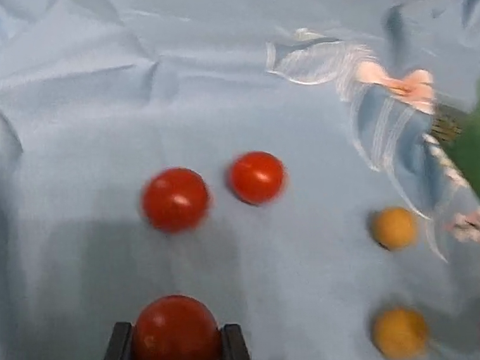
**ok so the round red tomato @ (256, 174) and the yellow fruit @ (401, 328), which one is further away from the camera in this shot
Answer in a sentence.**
Of the pair the round red tomato @ (256, 174) and the yellow fruit @ (401, 328), the one farther out is the round red tomato.

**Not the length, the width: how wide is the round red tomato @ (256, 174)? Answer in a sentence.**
The physical width of the round red tomato @ (256, 174) comes out to 3.0 cm.

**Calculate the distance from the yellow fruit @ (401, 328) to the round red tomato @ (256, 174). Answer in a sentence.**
distance from the yellow fruit @ (401, 328) to the round red tomato @ (256, 174) is roughly 10.5 cm

